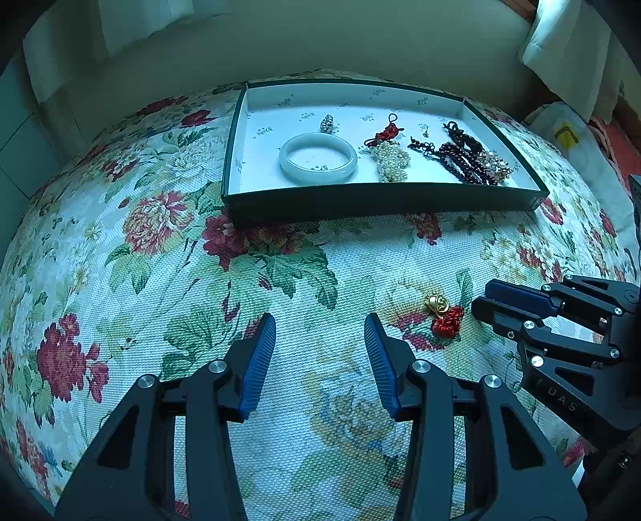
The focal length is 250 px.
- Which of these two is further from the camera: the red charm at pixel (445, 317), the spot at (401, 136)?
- the spot at (401, 136)
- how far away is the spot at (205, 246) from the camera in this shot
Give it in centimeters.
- 16.2 centimeters
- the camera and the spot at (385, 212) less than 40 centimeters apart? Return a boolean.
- true
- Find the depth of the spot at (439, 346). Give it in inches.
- 5.3 inches
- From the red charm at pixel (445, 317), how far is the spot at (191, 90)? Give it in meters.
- 0.557 meters
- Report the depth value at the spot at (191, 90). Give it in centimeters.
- 36.5 centimeters
